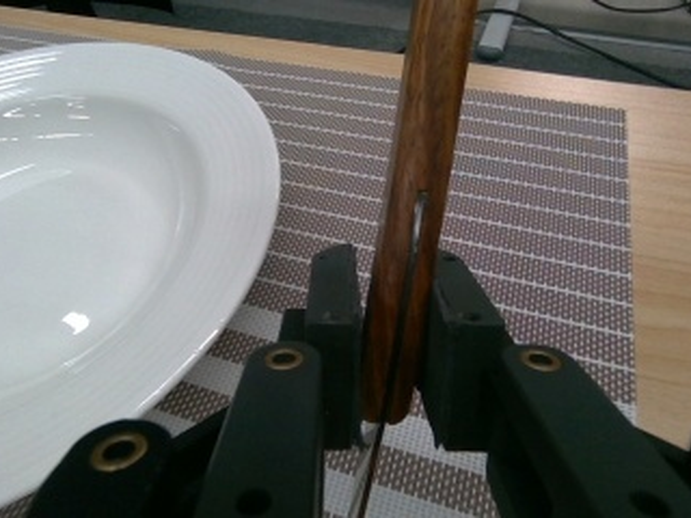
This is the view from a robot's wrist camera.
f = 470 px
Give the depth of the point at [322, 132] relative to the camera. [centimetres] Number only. 22.6
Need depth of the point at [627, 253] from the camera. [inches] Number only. 6.9
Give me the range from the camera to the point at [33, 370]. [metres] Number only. 0.156
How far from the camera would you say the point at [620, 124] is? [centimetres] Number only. 21.7
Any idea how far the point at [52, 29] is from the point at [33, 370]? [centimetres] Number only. 25.6
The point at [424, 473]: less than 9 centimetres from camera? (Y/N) N.
